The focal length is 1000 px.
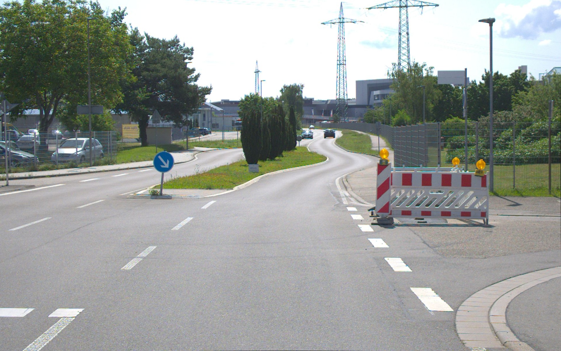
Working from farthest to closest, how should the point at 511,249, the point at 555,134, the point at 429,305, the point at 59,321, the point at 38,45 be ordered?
the point at 38,45 > the point at 555,134 > the point at 511,249 > the point at 429,305 > the point at 59,321

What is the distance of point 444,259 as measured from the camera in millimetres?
13977

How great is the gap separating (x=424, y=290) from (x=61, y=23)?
5782 cm

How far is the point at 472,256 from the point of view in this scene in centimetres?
1444

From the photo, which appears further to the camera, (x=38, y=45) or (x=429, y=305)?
(x=38, y=45)

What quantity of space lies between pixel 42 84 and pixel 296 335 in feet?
209

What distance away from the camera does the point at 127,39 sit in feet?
226

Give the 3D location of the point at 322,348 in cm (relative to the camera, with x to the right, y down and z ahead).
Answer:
(34, 136, 774)

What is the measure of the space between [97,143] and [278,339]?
49.6 metres

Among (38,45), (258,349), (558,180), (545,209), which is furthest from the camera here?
(38,45)

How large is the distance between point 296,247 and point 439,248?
2224mm

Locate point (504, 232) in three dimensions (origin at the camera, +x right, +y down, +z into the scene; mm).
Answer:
(4100, 1102, 18205)

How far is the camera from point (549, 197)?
1077 inches

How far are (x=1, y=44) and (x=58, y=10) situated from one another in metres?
4.61

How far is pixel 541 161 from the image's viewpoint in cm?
3787

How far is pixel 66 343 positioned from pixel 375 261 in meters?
6.38

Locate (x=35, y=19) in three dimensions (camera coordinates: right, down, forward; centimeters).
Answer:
(-1620, -1007, 6668)

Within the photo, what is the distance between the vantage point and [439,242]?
16.4 metres

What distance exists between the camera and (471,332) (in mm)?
8623

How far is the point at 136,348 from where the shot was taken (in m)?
7.69

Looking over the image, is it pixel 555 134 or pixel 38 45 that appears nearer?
pixel 555 134

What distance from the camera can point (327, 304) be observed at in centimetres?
1006

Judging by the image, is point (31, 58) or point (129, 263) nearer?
point (129, 263)
